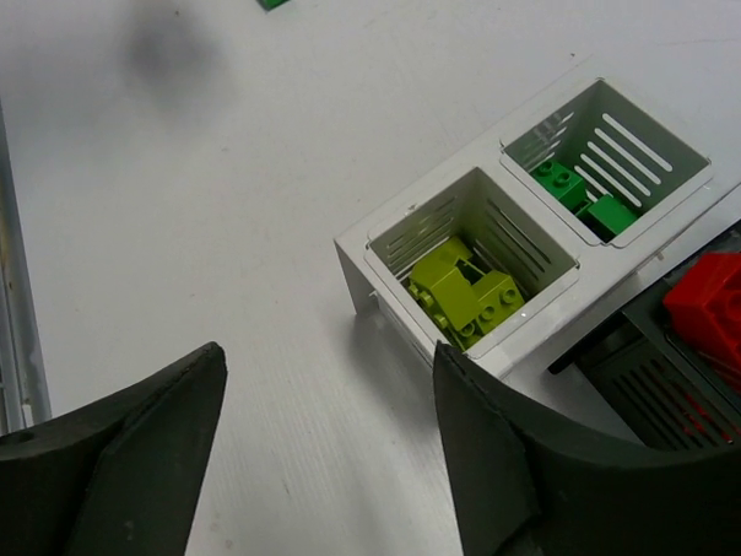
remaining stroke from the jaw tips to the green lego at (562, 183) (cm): 16.9
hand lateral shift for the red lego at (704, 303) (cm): right 15.1
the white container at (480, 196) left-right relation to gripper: right
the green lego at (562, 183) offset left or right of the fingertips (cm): right 14.1
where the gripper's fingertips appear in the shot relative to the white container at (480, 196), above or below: below
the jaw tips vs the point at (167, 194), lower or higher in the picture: lower
